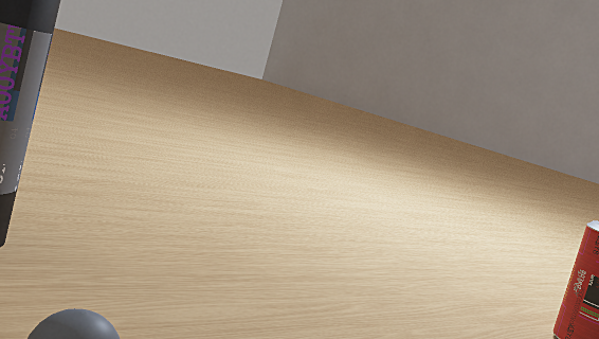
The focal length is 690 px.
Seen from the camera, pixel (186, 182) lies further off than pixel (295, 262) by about 220 mm.
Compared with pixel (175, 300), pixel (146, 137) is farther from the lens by 661 mm.
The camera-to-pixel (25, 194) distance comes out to 625 mm.
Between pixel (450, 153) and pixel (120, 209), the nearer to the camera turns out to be pixel (120, 209).
